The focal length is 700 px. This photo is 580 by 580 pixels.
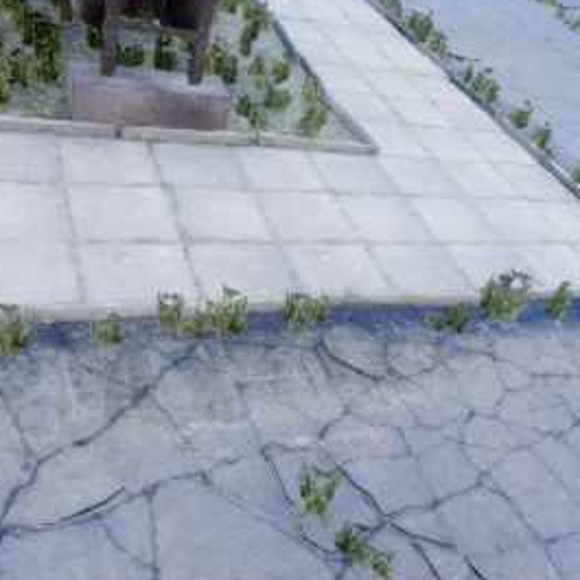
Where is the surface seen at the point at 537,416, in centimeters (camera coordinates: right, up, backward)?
(220, -112, -607)

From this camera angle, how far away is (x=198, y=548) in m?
4.43

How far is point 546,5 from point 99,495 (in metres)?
20.5

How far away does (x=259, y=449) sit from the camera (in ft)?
16.8

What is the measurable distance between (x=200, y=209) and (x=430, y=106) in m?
5.62

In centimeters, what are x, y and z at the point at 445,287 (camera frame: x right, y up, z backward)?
(167, 2, -733)

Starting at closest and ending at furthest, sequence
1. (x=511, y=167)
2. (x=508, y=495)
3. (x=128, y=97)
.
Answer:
1. (x=508, y=495)
2. (x=128, y=97)
3. (x=511, y=167)

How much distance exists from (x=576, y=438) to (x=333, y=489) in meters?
2.53

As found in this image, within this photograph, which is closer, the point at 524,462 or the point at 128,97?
the point at 524,462

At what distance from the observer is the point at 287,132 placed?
30.7 ft

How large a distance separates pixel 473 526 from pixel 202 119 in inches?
220

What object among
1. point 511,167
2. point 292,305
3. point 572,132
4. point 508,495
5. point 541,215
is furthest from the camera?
point 572,132

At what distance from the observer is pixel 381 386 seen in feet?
19.5

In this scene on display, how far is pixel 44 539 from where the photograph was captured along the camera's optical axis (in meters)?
4.27

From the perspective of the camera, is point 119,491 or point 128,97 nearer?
point 119,491

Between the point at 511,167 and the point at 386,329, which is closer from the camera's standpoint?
the point at 386,329

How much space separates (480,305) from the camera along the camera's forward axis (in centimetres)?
714

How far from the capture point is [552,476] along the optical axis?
18.2ft

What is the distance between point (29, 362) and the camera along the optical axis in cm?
531

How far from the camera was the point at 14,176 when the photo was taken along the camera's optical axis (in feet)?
23.4

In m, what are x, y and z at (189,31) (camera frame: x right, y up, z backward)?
(-1.10, 2.90, -7.94)

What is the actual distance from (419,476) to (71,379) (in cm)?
268

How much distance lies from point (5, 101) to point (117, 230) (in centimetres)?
255
